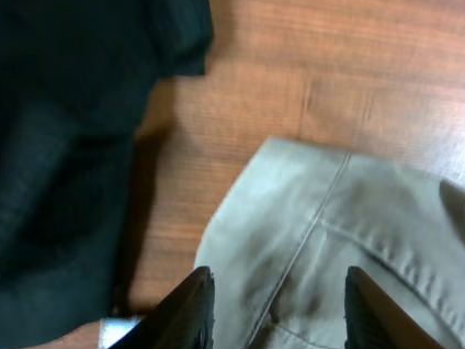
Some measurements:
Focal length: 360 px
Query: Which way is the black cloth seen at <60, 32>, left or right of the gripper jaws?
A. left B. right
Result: A
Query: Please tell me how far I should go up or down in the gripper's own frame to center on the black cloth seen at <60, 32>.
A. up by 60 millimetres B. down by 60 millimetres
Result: A
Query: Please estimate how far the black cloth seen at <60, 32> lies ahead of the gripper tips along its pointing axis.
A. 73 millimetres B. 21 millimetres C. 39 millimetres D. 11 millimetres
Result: C
